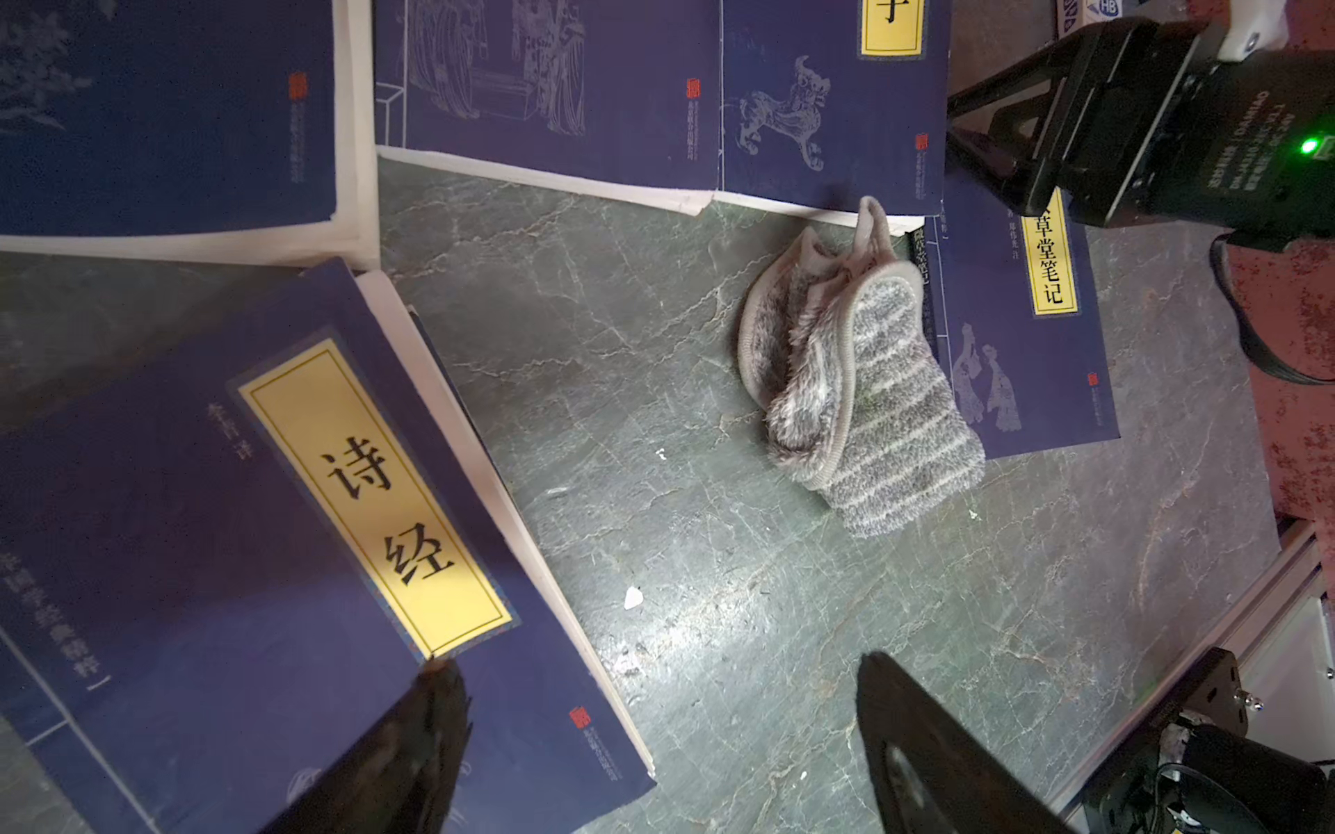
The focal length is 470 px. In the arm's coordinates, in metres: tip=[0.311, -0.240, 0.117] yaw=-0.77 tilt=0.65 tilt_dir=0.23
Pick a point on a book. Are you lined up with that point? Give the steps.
Book: at (776, 105)
Spot straight below the gripper: (565, 560)
Gap right in the image: about 0.095 m
Gap up in the image: about 0.194 m
Image right, in the arm's axes = (cos(yaw), sin(yaw)) = (cos(-0.77), sin(-0.77)) = (0.718, -0.696)
Image up, in the arm's axes = (-sin(yaw), cos(yaw)) = (0.696, 0.718)
Move = gap right * image right + gap up * image up = 0.095 * (0.718, -0.696) + 0.194 * (0.696, 0.718) = (0.203, 0.073) m
Target = tip + move = (0.311, -0.240) + (0.203, 0.073) = (0.514, -0.167) m
Distance to move = sqrt(0.203^2 + 0.073^2) = 0.216 m
Lined up (within 0.02 m)? 0.216 >= 0.02, so no
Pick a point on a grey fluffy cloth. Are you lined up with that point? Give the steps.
Grey fluffy cloth: at (873, 441)
Spot straight below the gripper: (565, 560)
Gap right in the image: about 0.124 m
Gap up in the image: about 0.045 m
Image right, in the arm's axes = (cos(yaw), sin(yaw)) = (cos(-0.77), sin(-0.77)) = (0.718, -0.696)
Image up, in the arm's axes = (-sin(yaw), cos(yaw)) = (0.696, 0.718)
Move = gap right * image right + gap up * image up = 0.124 * (0.718, -0.696) + 0.045 * (0.696, 0.718) = (0.120, -0.054) m
Target = tip + move = (0.311, -0.240) + (0.120, -0.054) = (0.431, -0.294) m
Distance to move = sqrt(0.120^2 + (-0.054)^2) = 0.132 m
Lined up (within 0.02 m)? 0.132 >= 0.02, so no
